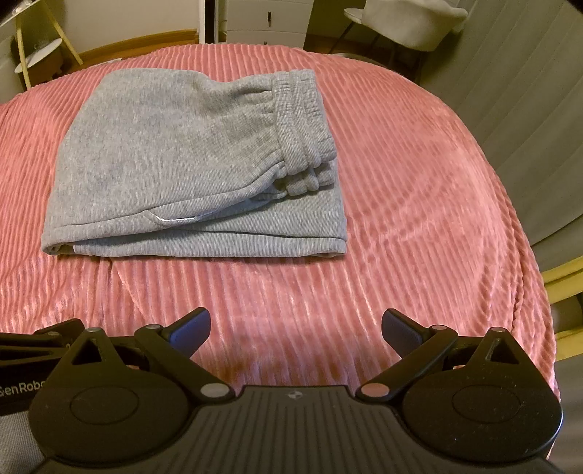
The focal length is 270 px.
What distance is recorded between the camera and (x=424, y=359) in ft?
0.227

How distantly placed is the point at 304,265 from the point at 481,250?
234 millimetres

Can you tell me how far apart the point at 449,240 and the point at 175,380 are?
31.3cm

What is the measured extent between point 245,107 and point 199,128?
0.049m

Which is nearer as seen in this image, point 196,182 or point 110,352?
point 110,352

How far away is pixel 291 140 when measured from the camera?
0.207 metres

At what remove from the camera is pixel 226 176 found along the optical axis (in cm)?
20.9

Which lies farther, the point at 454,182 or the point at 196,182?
the point at 454,182

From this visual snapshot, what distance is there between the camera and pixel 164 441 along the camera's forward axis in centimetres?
3.9

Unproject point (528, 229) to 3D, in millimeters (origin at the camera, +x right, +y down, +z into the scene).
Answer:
(910, -78, 780)

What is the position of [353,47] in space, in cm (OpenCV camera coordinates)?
(33.6, -116.8, 124.2)

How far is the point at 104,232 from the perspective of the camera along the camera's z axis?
0.584ft

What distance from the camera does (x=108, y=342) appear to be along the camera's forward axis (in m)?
0.068

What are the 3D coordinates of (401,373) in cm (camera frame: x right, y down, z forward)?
(2.9, 3.3, 6.5)

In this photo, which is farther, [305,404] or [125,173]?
[125,173]

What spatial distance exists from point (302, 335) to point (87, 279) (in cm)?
20.5

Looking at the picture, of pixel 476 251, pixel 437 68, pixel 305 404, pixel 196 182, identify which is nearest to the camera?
pixel 305 404

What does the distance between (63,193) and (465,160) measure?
54.2 cm

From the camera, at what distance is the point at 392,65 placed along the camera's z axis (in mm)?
1311

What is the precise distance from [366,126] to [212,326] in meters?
0.322

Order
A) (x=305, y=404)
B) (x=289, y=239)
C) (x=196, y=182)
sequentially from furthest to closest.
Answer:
(x=289, y=239) → (x=196, y=182) → (x=305, y=404)

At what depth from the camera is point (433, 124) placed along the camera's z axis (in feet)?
1.330

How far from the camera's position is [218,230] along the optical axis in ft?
0.729
